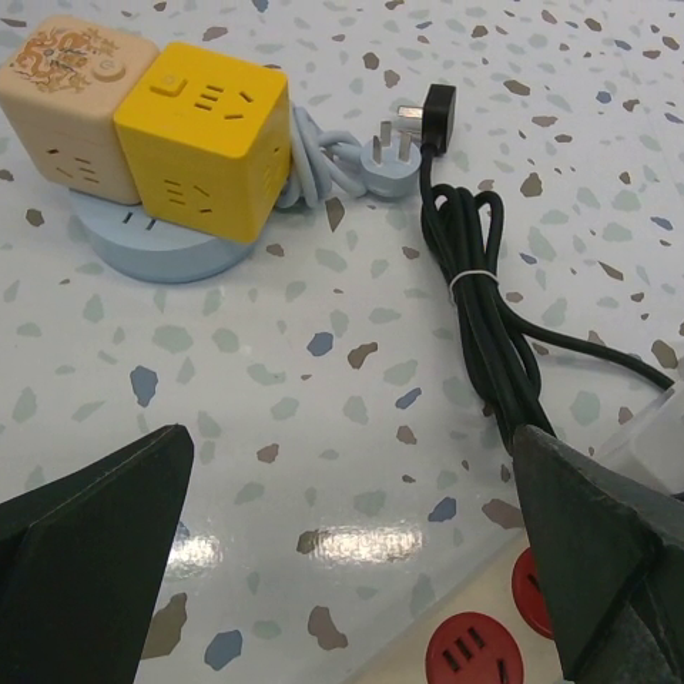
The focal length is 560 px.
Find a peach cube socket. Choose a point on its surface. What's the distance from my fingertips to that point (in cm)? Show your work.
Where the fingertips would meet: at (350, 438), depth ≈ 14.8 cm
Peach cube socket: at (144, 143), depth ≈ 23.3 cm
Forward = object depth - fingertip depth = 23.3 - 14.8 = 8.5 cm
Right of the fingertips ≈ -9.2 cm
Down from the fingertips ≈ -11.0 cm
Distance = √(forward² + right² + down²) = √(8.5² + (-9.2)² + (-11.0)²) = 16.7 cm
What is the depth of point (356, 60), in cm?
41.0
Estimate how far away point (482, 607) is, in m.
0.213
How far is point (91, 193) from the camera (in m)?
0.274
